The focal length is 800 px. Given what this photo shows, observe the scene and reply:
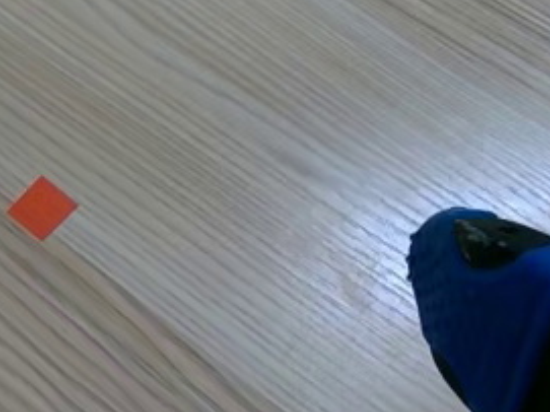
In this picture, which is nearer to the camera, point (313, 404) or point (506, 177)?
point (313, 404)

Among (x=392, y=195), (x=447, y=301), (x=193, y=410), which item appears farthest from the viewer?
(x=392, y=195)

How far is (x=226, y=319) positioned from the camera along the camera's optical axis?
0.295 meters

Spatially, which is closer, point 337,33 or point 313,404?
point 313,404

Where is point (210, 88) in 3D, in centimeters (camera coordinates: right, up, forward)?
(-2.7, 4.8, 32.3)

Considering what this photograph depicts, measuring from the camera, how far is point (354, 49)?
337mm

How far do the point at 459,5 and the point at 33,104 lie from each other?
7.23 inches

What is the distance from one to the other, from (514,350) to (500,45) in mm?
270

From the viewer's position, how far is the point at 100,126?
31.2 cm

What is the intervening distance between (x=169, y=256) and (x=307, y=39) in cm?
10.9

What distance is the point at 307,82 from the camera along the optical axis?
12.97 inches

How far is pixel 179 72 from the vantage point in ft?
1.062

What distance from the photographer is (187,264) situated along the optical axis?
300mm

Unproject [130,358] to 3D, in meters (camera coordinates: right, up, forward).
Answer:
(-0.053, -0.056, 0.286)

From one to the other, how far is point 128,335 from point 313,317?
6.9 centimetres

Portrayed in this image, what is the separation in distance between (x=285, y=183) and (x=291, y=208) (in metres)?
0.010

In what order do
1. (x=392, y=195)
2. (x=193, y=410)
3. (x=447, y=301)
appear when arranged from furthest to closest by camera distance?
(x=392, y=195) → (x=193, y=410) → (x=447, y=301)

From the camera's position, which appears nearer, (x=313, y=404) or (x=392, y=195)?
(x=313, y=404)

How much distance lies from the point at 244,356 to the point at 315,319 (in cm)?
3.0

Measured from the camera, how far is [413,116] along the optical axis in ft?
1.084

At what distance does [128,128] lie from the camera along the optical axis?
0.313 meters

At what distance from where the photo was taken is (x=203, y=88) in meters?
0.323

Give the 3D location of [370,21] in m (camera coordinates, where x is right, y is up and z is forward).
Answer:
(0.039, 0.077, 0.342)
